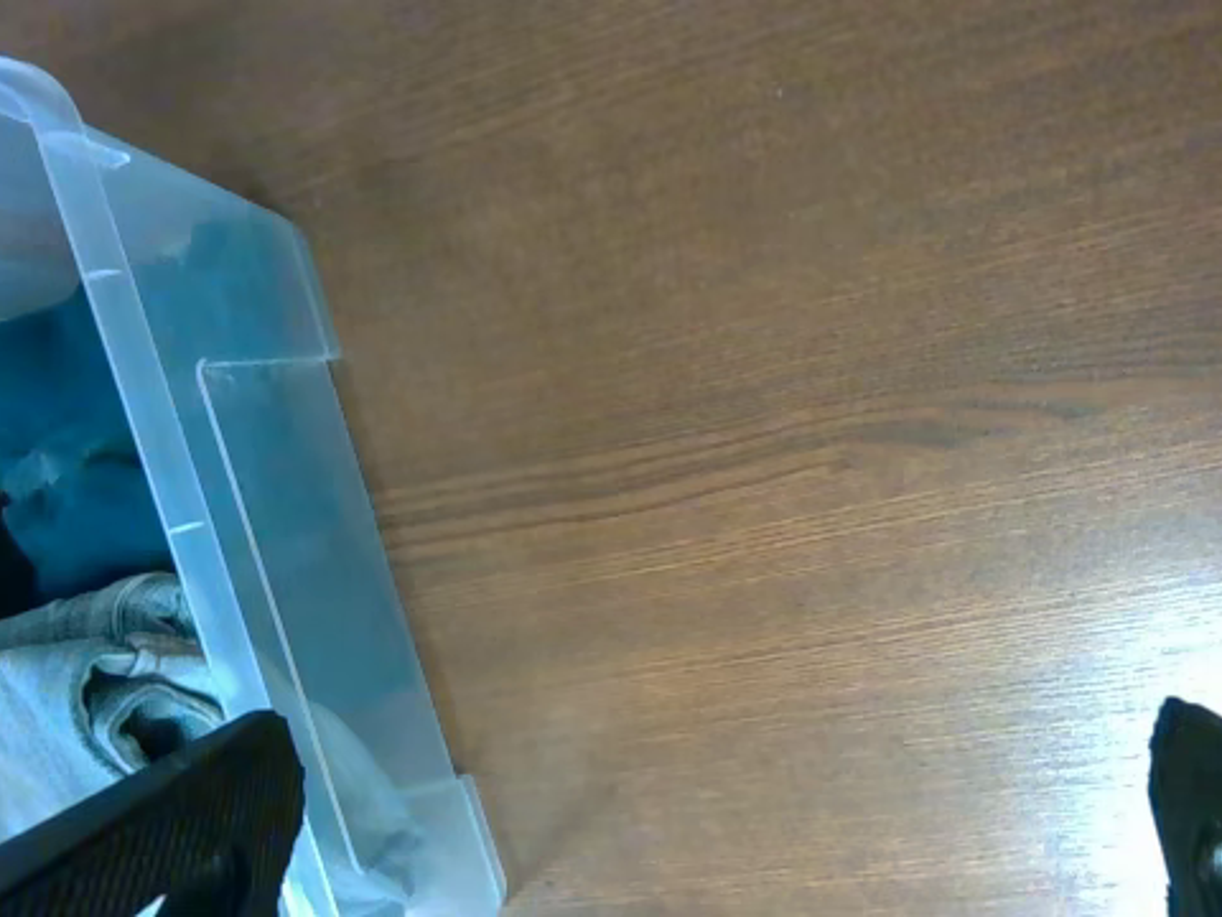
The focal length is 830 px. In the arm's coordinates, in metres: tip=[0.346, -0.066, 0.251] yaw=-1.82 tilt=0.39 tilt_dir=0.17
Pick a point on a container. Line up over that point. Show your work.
Container: at (34, 207)
Going straight down, the gripper lands at: (800, 495)
Error right in the picture ≈ -0.286 m
Error up in the picture ≈ 0.113 m
Picture right, in the arm's axes = (cos(yaw), sin(yaw)) = (cos(-1.82), sin(-1.82)) = (-0.247, -0.969)
Picture up, in the arm's axes = (-sin(yaw), cos(yaw)) = (0.969, -0.247)
Move = error right * picture right + error up * picture up = -0.286 * (-0.247, -0.969) + 0.113 * (0.969, -0.247) = (0.180, 0.249) m
Goal = tip + move = (0.346, -0.066) + (0.180, 0.249) = (0.526, 0.183) m
Length of the move = sqrt(0.180^2 + 0.249^2) = 0.307 m
Lined up before moving (within 0.02 m)? 0.307 >= 0.02, so no
